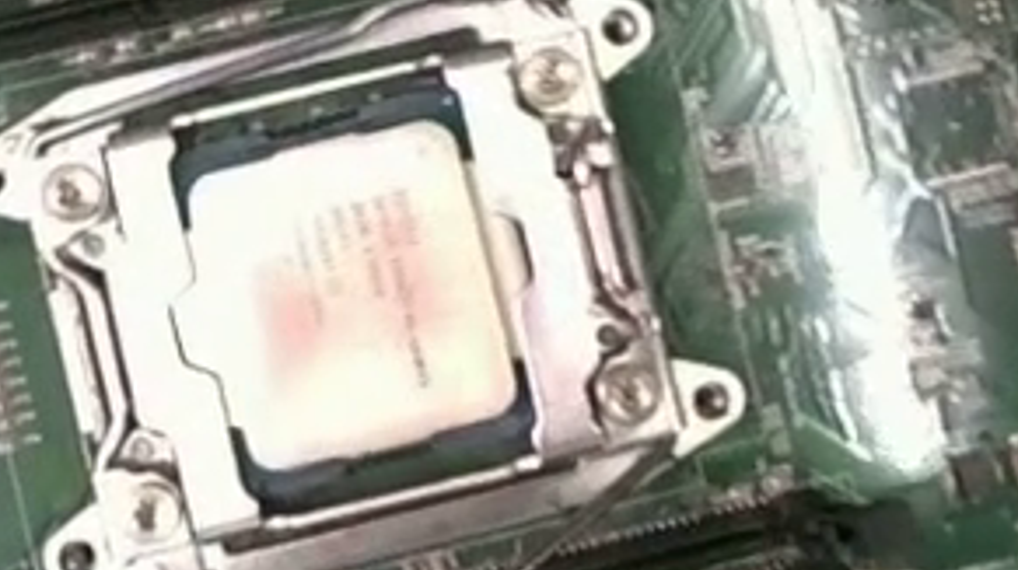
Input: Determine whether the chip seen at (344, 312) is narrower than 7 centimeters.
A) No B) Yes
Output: B
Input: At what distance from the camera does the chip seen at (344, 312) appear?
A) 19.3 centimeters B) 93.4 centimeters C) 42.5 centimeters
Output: A
